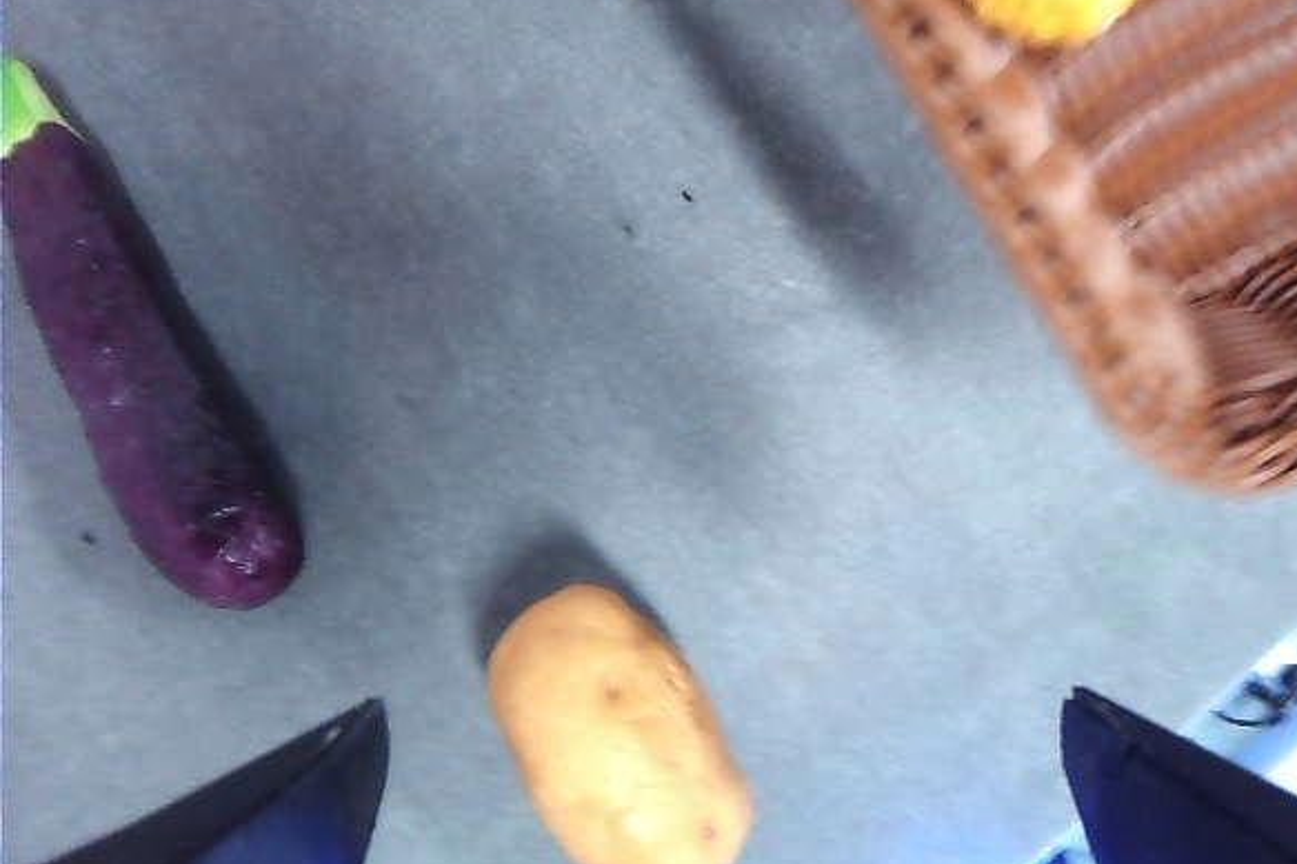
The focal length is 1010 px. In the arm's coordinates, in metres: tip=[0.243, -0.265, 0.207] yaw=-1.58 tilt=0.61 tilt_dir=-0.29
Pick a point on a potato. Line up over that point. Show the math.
Potato: at (620, 742)
Spot straight below the gripper: (631, 742)
Offset right in the image ≈ -0.002 m
Offset up in the image ≈ 0.000 m
Image right, in the arm's axes = (cos(yaw), sin(yaw)) = (cos(-1.58), sin(-1.58)) = (-0.009, -1.000)
Image up, in the arm's axes = (-sin(yaw), cos(yaw)) = (1.000, -0.009)
Move = offset right × image right + offset up × image up = -0.002 × (-0.009, -1.000) + 0.000 × (1.000, -0.009) = (0.000, 0.002) m
Target = tip + move = (0.243, -0.265) + (0.000, 0.002) = (0.243, -0.263) m
Distance to move = √(0.000² + 0.002²) = 0.002 m
Lined up already (within 0.02 m)? 0.002 < 0.02, so yes
